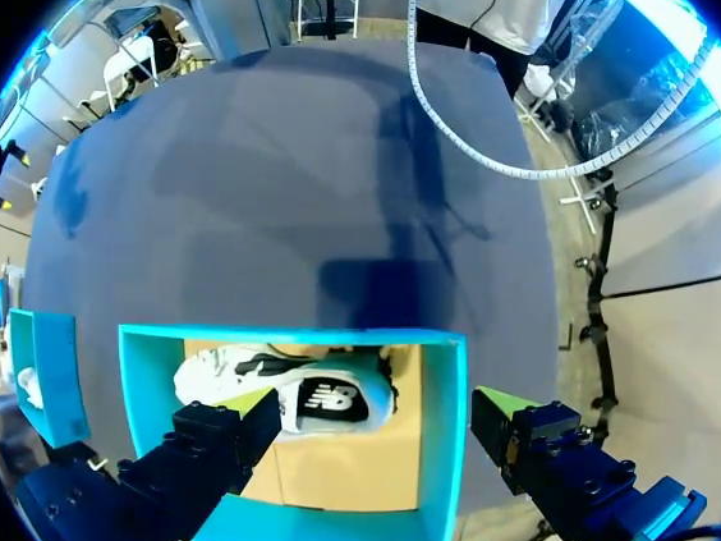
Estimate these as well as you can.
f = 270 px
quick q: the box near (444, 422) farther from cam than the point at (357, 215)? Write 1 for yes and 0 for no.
0
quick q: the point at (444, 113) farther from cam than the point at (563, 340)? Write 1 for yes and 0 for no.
0
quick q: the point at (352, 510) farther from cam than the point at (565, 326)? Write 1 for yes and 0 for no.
0
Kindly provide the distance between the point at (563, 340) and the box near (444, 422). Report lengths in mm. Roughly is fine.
1326
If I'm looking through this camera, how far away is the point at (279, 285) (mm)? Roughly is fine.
364
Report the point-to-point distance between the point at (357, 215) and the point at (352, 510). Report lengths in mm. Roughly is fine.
451
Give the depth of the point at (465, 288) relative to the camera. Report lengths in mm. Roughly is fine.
361
